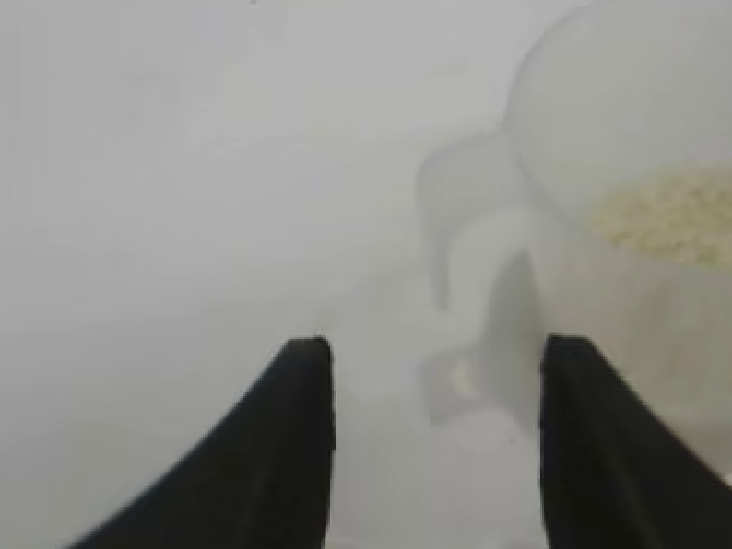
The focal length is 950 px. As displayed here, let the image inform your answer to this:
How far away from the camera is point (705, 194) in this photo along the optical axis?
0.231 m

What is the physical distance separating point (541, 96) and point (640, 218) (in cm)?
5.9

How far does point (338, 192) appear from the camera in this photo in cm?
27.0

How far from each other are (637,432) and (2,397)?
0.194 m

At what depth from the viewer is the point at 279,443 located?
9.4 cm

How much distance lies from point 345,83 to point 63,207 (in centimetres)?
9.2

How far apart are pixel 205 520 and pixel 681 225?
0.173 metres

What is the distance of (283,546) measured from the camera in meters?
0.093

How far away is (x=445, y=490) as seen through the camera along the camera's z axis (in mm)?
209

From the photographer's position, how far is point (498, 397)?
220mm

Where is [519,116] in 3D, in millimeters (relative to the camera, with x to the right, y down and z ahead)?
(45, -46, 274)

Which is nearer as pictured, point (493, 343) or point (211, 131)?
point (493, 343)

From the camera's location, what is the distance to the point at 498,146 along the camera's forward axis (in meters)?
0.269

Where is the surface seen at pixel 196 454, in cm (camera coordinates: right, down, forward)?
(-1.6, 1.7, 9.4)

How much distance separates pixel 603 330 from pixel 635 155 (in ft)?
0.191

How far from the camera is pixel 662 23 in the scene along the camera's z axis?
0.287 m

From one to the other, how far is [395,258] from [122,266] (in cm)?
7.6

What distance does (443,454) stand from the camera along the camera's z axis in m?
0.214

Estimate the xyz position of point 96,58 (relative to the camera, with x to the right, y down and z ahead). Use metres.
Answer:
(-0.092, -0.075, 0.330)

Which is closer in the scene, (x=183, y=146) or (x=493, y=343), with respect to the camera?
(x=493, y=343)
